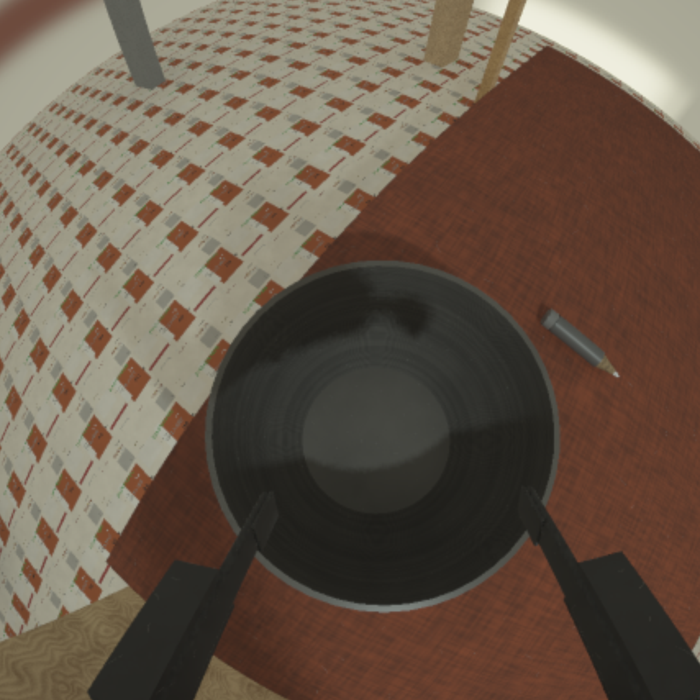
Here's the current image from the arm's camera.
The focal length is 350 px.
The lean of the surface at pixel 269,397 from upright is 24°.
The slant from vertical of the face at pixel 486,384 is 22°.
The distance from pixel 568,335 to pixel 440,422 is 0.14 metres.
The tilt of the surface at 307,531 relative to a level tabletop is 67°.
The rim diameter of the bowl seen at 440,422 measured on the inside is 0.18 metres.
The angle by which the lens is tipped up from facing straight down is 18°.
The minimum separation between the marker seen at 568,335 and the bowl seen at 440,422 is 0.10 metres.
